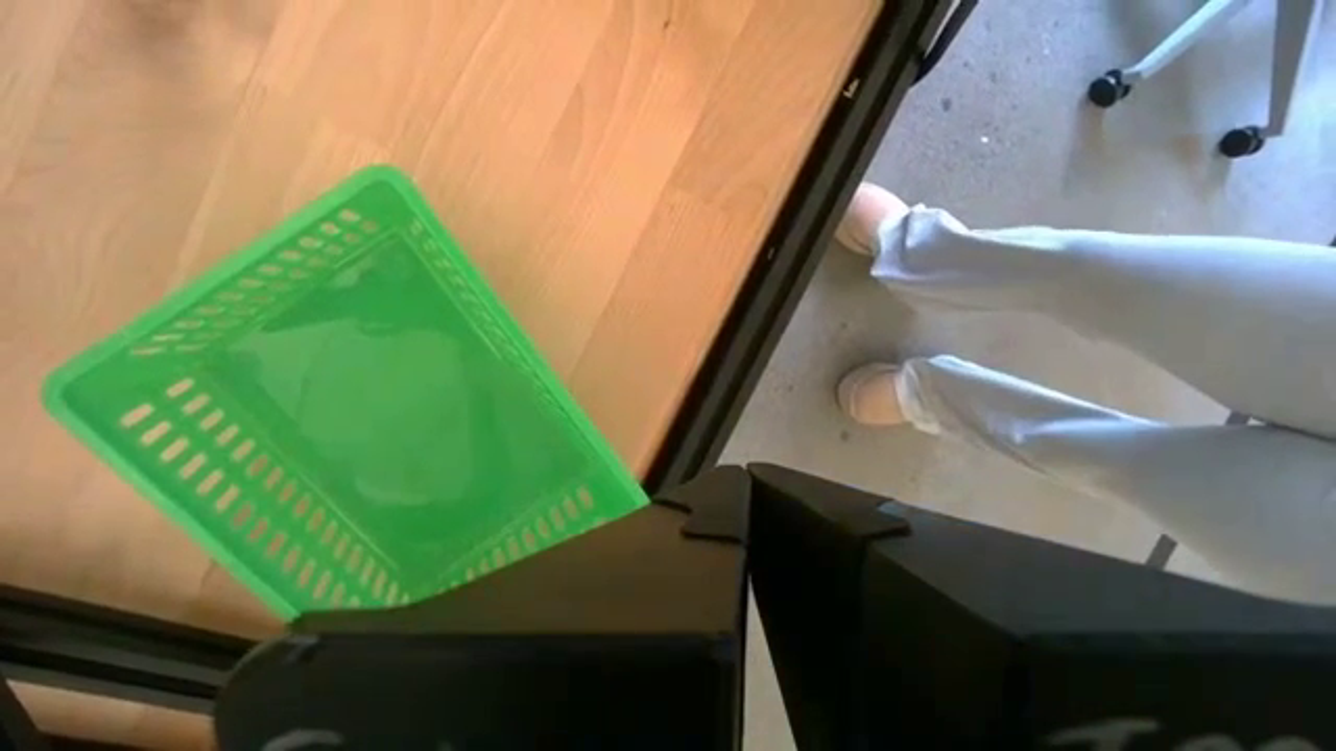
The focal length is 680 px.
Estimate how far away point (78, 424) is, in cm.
18.3
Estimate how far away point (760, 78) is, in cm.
28.5
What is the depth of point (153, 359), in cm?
20.5
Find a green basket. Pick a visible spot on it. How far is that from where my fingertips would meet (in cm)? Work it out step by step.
Where the fingertips would meet: at (736, 501), depth ≈ 11.0 cm
Green basket: at (326, 405), depth ≈ 25.9 cm
Forward = object depth − fingertip depth = 25.9 − 11.0 = 14.9 cm
Right of the fingertips ≈ -14.4 cm
Down from the fingertips ≈ -1.0 cm
Total distance = √(forward² + right² + down²) = √(14.9² + (-14.4)² + (-1.0)²) = 20.7 cm
